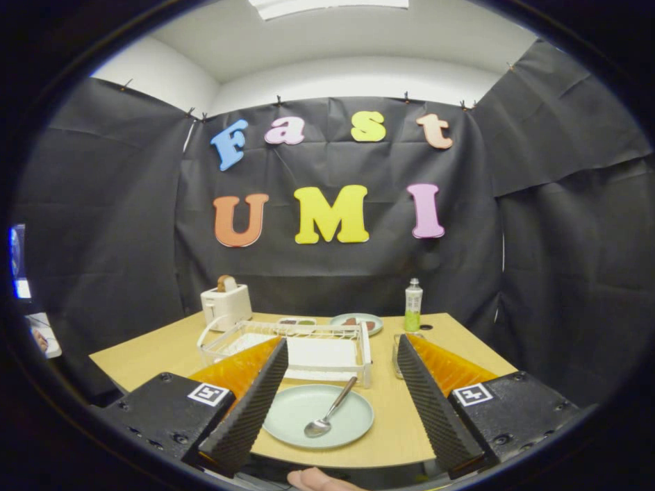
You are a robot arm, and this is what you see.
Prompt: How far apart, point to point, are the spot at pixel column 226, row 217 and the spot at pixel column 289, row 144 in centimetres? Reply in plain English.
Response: 54.2 centimetres or so.

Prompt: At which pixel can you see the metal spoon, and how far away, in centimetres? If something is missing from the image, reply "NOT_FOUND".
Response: column 329, row 410, 29.0 centimetres

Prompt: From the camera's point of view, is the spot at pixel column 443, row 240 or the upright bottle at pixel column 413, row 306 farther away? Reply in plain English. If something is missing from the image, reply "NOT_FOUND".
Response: Looks like the spot at pixel column 443, row 240.

